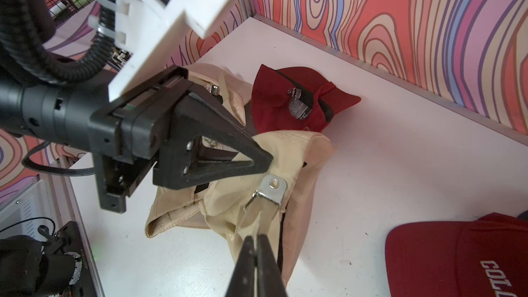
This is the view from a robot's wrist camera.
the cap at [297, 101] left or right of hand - Right.
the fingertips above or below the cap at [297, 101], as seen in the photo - Below.
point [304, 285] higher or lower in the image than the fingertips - Lower.
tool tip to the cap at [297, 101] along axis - 365 millimeters.
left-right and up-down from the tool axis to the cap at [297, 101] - 86 millimeters right; 47 millimeters down.
